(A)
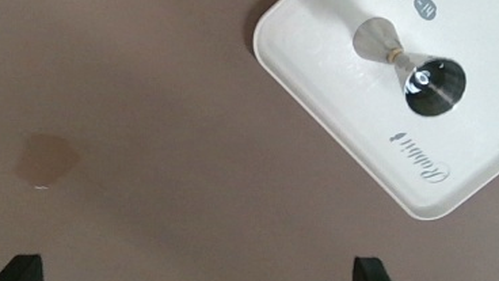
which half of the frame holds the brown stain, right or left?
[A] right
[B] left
B
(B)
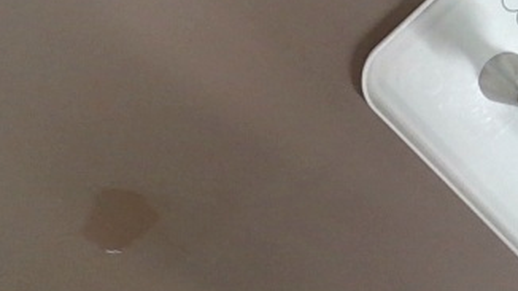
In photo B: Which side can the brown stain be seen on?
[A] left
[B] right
A
